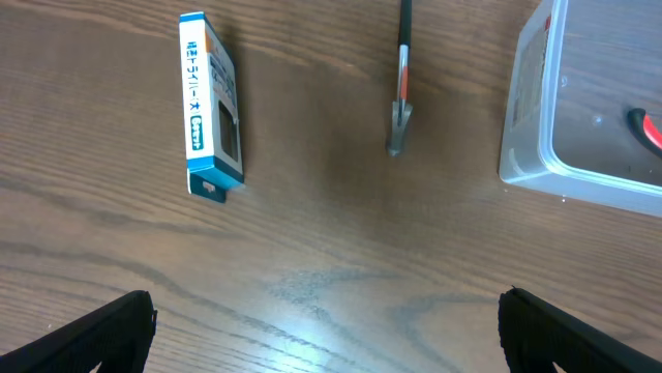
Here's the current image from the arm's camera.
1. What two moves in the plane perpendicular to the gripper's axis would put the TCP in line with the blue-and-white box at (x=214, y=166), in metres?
left: 0.088 metres, down: 0.024 metres
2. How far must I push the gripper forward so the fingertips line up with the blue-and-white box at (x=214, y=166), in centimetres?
16.0 centimetres
